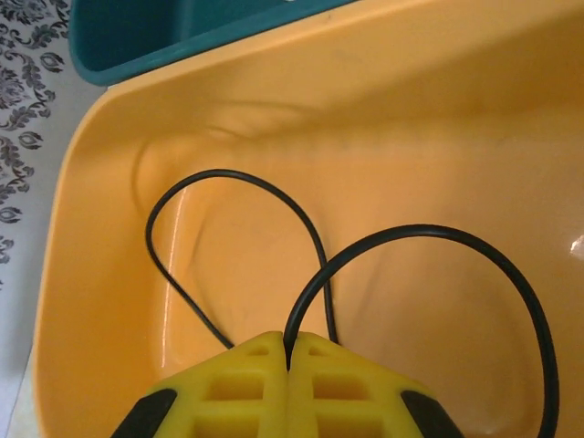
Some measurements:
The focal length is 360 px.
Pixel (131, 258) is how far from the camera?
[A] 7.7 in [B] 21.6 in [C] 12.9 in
A
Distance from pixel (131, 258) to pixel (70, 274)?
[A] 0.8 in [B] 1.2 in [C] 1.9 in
B
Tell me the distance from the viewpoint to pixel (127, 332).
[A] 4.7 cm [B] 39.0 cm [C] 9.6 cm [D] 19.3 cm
D
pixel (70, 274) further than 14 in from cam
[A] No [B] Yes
A
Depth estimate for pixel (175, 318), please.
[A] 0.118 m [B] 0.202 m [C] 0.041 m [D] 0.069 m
B
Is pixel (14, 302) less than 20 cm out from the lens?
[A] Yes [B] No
B
